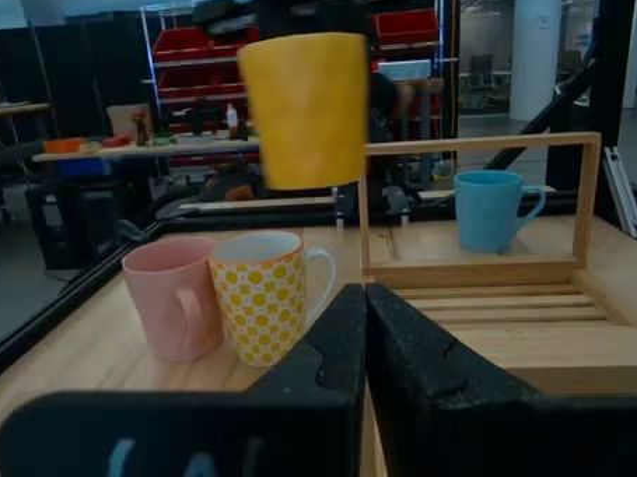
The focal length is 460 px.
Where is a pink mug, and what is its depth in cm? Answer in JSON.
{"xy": [184, 311], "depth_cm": 39.0}
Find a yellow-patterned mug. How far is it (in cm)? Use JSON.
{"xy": [262, 330], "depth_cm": 39.3}
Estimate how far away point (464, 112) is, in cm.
458.9
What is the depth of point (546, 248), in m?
0.628
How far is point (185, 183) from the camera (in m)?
3.633
